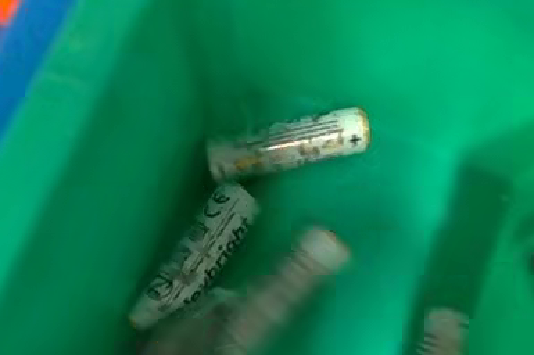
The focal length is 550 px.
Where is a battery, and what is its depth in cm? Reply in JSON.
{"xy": [290, 144], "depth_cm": 17.4}
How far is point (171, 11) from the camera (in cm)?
11.2
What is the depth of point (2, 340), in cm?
9.1
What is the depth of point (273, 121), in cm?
18.4
